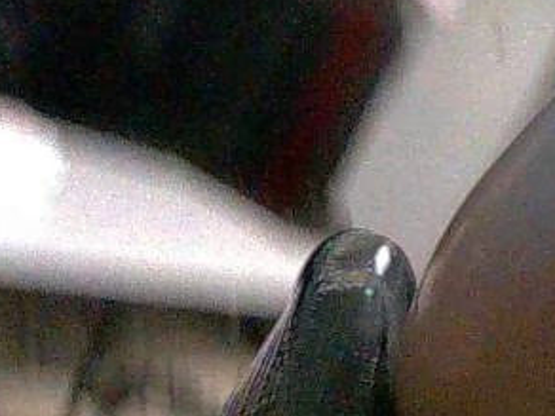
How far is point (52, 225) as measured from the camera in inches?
36.52

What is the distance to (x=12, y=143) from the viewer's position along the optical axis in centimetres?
105.5

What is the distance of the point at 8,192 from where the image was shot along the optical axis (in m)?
0.965

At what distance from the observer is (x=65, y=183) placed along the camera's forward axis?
42.77 inches

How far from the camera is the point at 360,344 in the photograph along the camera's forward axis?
0.068 metres
